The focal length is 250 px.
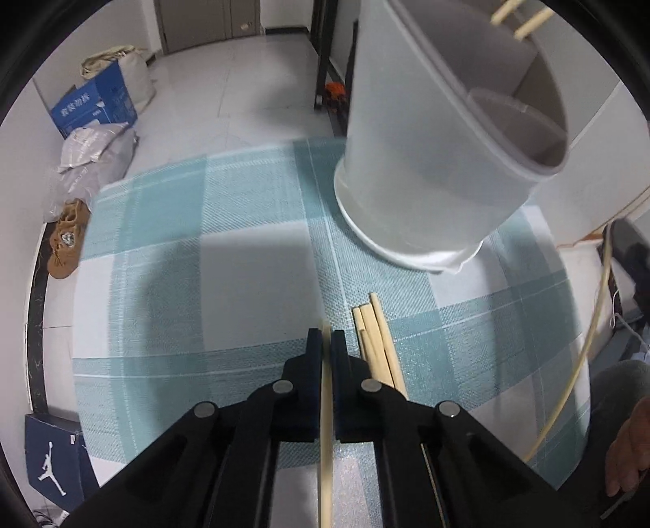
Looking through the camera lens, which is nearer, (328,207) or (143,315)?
(143,315)

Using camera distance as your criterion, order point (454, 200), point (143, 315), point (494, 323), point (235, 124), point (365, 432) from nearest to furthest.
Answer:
point (365, 432) < point (454, 200) < point (143, 315) < point (494, 323) < point (235, 124)

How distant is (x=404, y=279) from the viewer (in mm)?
157

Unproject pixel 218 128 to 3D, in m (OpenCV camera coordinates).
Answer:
(-0.404, -0.568, 0.768)

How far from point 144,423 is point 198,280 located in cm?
9.9

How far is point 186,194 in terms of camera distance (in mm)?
162

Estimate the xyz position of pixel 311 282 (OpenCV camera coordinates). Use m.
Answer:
(-0.008, 0.003, 0.150)

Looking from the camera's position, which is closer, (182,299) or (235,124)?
(182,299)

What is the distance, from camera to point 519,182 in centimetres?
7.0

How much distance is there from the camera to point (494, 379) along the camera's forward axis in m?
0.136

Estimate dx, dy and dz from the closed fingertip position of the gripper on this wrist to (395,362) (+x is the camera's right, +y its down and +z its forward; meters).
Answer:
(0.040, 0.012, -0.002)

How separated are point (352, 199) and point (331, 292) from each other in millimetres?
57

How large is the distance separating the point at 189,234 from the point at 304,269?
8.3 cm

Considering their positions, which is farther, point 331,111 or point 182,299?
point 331,111

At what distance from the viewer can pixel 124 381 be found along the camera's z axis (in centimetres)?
10.9

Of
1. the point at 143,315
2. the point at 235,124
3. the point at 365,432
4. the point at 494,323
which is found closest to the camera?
the point at 365,432

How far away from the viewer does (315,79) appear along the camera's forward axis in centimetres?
96.1

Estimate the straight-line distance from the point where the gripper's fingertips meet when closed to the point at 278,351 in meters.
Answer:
0.026

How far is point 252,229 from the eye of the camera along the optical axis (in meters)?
0.158

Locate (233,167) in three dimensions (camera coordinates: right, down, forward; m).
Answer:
(-0.071, -0.086, 0.174)

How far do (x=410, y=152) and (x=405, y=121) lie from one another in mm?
13

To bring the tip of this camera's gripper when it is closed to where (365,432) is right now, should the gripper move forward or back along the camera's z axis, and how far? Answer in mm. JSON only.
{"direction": "back", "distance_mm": 67}

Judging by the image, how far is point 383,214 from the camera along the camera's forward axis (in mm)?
126

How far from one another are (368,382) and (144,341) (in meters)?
0.133

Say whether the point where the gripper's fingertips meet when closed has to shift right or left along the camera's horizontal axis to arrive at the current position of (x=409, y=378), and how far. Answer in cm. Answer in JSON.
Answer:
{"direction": "right", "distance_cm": 5.0}

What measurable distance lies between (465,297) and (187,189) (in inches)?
8.72

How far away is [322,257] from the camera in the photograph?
15.6 cm
